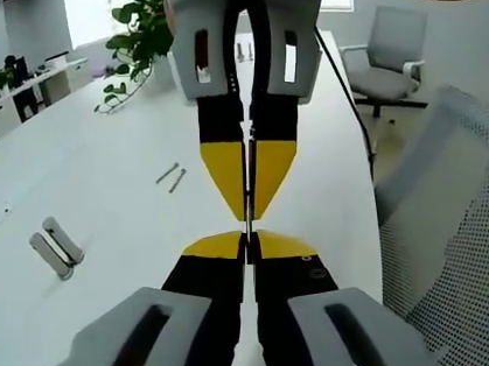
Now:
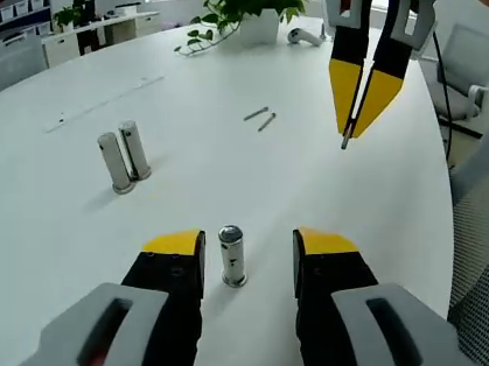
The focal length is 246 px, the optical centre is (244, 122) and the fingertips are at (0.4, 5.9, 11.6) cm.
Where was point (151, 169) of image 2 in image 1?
[83, 252]
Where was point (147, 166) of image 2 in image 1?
[79, 250]
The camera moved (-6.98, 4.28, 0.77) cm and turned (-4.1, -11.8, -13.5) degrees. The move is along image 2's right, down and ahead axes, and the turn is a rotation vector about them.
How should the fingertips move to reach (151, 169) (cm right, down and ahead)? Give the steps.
In image 1: (83, 252)
Lens distortion: too large to triangulate
Estimated depth ~ 26.3 cm
Right of the camera ~ -10.7 cm
Down from the camera ~ 5.3 cm
From the fingertips = (right, down, depth) - fingertips = (-10.7, 5.3, 26.3) - (0.4, 5.9, 11.6) = (-11.1, -0.6, 14.7) cm
Between the fingers? no
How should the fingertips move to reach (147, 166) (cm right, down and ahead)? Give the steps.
In image 1: (79, 250)
Lens distortion: too large to triangulate
Estimated depth ~ 25.5 cm
Right of the camera ~ -10.8 cm
Down from the camera ~ 4.8 cm
From the fingertips = (right, down, depth) - fingertips = (-10.8, 4.8, 25.5) - (0.4, 5.9, 11.6) = (-11.2, -1.1, 13.9) cm
Between the fingers? no
